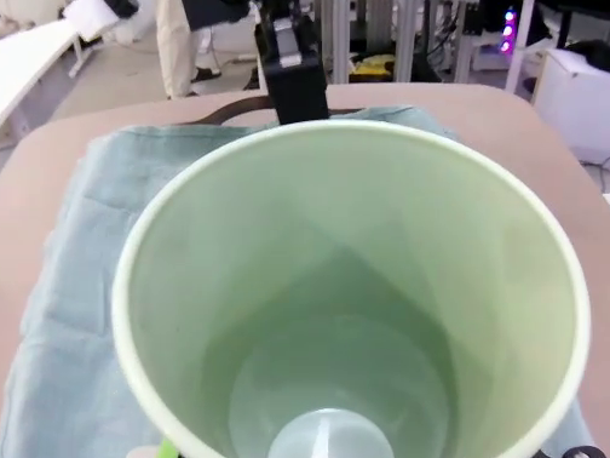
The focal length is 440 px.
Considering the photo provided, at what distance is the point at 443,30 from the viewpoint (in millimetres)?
2132

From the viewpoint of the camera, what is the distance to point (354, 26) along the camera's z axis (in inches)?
85.52

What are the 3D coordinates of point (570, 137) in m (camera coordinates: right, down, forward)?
(1.229, -0.439, 1.756)

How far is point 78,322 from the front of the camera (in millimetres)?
241

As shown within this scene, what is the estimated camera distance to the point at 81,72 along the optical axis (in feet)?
9.147

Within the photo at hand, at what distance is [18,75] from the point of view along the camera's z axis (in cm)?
62.4

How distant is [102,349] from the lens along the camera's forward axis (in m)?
0.238

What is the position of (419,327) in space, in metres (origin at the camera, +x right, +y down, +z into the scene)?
(0.038, 0.032, 0.140)

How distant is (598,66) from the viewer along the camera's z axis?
1.547m

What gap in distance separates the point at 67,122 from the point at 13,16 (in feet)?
12.358

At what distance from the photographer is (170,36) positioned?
75.75 inches

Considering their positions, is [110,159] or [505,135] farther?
[505,135]

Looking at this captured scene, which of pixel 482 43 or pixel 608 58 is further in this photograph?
pixel 482 43

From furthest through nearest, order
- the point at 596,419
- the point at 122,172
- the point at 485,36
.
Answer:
the point at 485,36 > the point at 122,172 > the point at 596,419

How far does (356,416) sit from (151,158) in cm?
27.9

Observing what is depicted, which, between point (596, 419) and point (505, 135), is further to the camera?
point (505, 135)

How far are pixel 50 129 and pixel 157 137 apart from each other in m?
0.177

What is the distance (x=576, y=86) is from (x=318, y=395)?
6.329 feet

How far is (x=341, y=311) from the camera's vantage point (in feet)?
0.502

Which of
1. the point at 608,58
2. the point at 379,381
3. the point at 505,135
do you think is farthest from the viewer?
the point at 608,58

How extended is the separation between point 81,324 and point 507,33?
2.661 metres

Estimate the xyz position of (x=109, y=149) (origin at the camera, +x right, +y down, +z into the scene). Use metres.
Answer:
(-0.167, -0.069, 0.349)

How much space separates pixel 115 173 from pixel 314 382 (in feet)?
0.836
